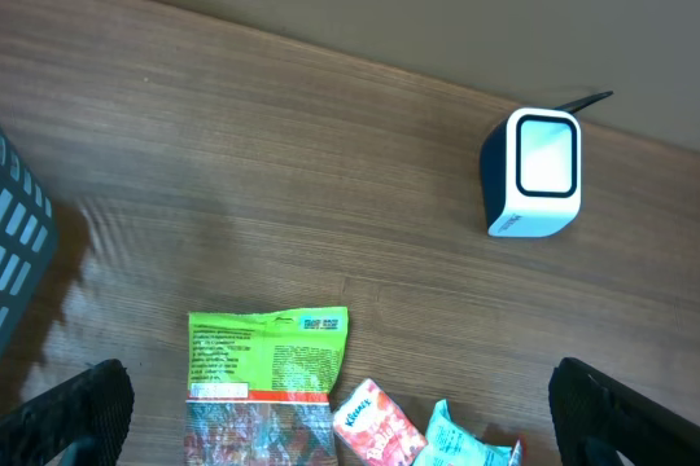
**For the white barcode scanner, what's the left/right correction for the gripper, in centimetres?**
19.2 to the right

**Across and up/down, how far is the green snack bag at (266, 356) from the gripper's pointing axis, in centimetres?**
6.6 to the left, 18.3 down

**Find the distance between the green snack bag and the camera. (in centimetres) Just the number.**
36.3

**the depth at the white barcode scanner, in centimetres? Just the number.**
42.9

